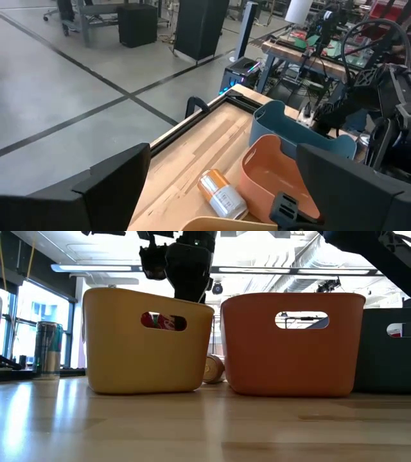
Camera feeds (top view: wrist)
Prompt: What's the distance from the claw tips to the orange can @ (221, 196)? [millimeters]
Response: Around 371 mm, I'd say.

